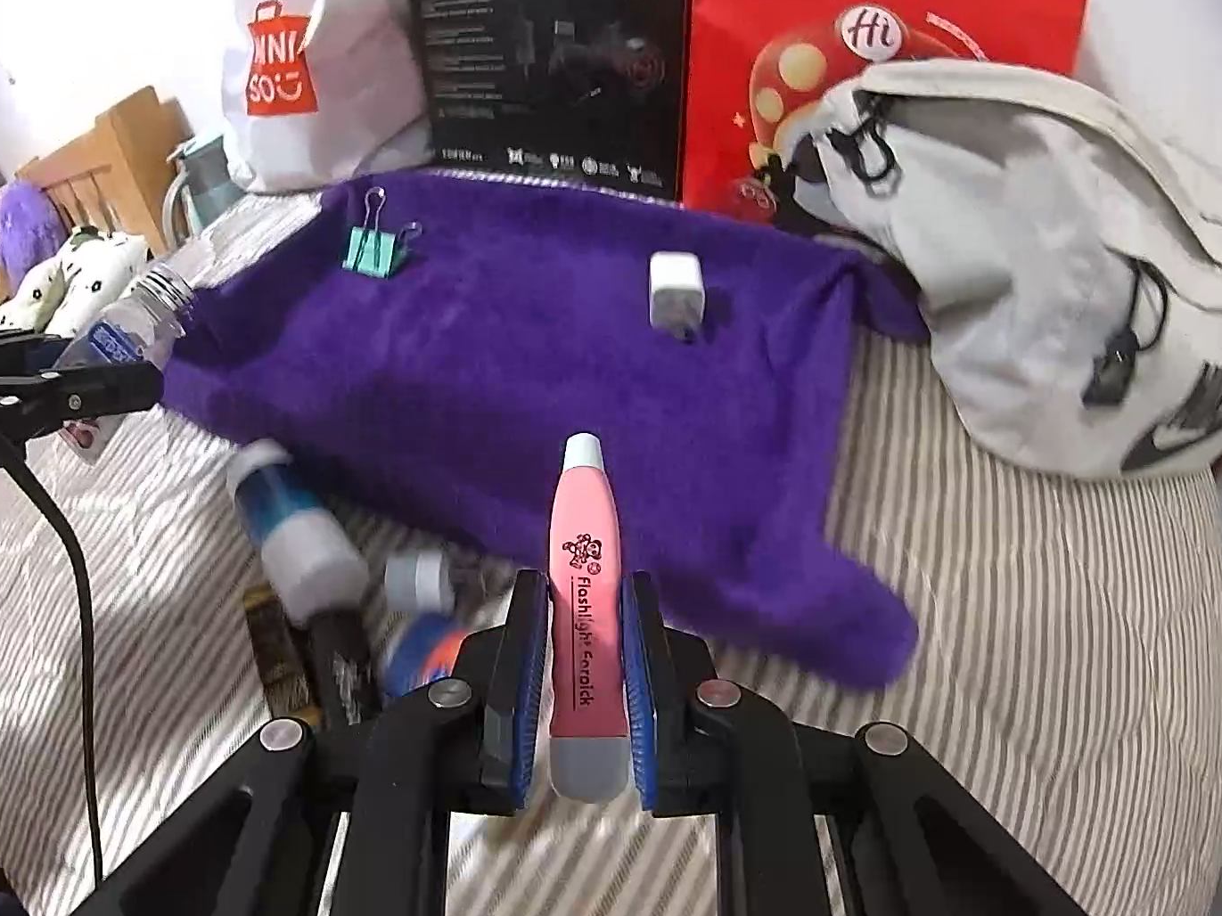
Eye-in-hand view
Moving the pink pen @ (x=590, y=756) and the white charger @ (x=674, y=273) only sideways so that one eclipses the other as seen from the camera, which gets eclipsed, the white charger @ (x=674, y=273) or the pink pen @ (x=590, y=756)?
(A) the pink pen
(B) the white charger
B
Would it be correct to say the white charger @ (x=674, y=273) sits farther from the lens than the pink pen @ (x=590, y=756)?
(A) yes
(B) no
A
